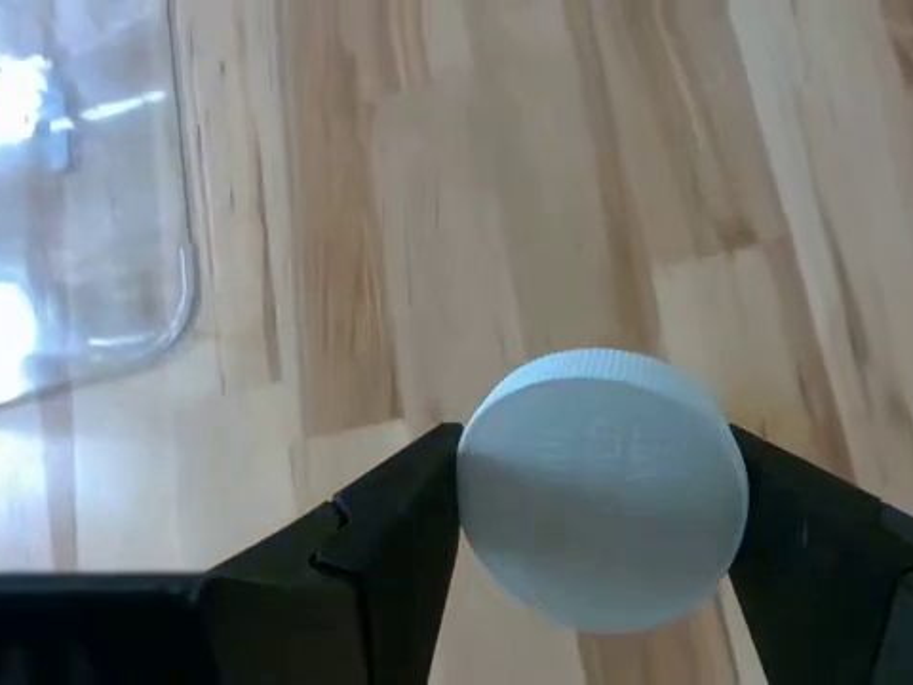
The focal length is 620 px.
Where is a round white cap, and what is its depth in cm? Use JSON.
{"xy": [603, 495], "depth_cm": 8.9}
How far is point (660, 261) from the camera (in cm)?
20.0
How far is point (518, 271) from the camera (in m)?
0.21
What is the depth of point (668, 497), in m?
0.09
